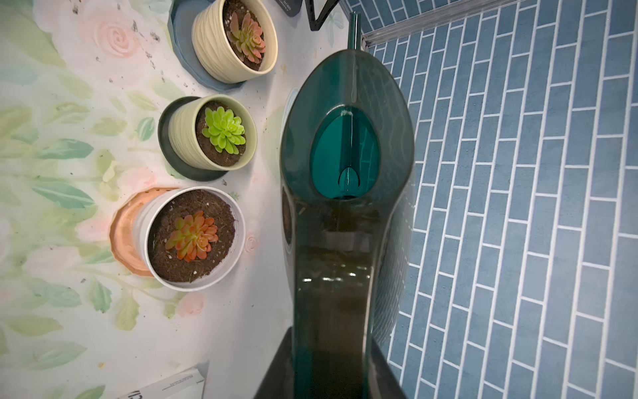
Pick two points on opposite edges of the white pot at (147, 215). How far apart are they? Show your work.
Real size ≈ 13.6 cm
Edges: (169, 191), (215, 283)
Apparent size = √((215 − 169)² + (283 − 191)²) = 103 px
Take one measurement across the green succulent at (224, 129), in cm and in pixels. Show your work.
Real size ≈ 5.9 cm
Edges: (221, 151), (227, 110)
Apparent size = √((227 − 221)² + (151 − 110)²) = 41 px
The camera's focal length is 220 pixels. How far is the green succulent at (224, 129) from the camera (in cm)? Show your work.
Depth = focal length × real size / apparent size = 220 × 5.9 / 41 = 31.7 cm
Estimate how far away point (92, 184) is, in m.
0.295
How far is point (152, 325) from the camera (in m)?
0.371
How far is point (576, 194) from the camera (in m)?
0.475
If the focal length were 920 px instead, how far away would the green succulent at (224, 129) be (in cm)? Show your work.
Depth = focal length × real size / apparent size = 920 × 5.9 / 41 = 132.4 cm
